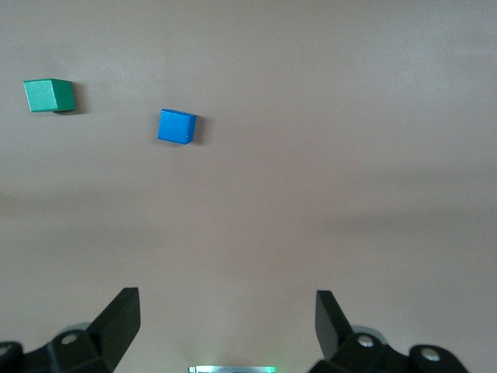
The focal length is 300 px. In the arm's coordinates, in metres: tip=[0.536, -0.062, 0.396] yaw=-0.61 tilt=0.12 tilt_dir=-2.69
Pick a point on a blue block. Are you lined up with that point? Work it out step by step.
Blue block: pixel (176, 124)
Going straight down, the gripper lands at: (255, 171)
Gap right in the image ≈ -0.127 m
Gap up in the image ≈ 0.088 m
Image right, in the arm's axes = (cos(yaw), sin(yaw)) = (cos(-0.61), sin(-0.61)) = (0.820, -0.573)
Image up, in the arm's axes = (-sin(yaw), cos(yaw)) = (0.573, 0.820)
Move = gap right × image right + gap up × image up = -0.127 × (0.820, -0.573) + 0.088 × (0.573, 0.820) = (-0.054, 0.145) m
New position = tip + move = (0.536, -0.062) + (-0.054, 0.145) = (0.482, 0.083) m
Distance to move = √((-0.054)² + 0.145²) = 0.155 m
Lined up (within 0.02 m)? 0.155 ≥ 0.02, so no
